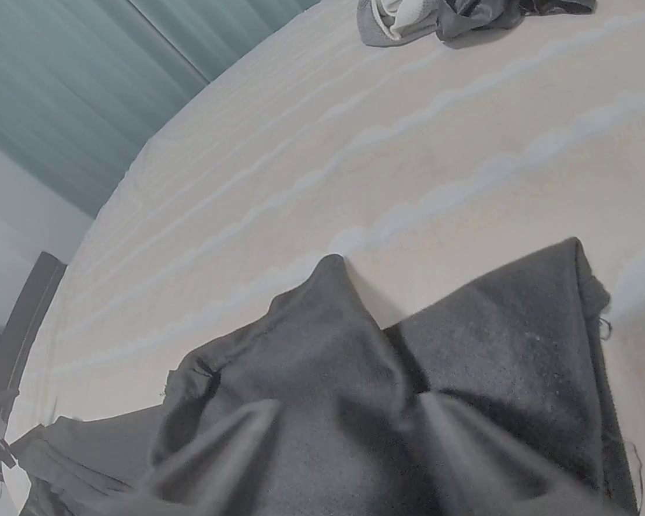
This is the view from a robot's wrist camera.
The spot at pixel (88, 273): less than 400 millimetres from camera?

no

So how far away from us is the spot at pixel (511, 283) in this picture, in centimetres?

It's 9.4 centimetres away.

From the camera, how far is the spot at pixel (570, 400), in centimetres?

It's 6.8 centimetres away.

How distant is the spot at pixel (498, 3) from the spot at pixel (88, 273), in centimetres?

Looks like 79.9 centimetres.

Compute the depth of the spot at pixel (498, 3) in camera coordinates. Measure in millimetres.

It's about 162 millimetres away.

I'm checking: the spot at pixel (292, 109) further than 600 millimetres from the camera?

no

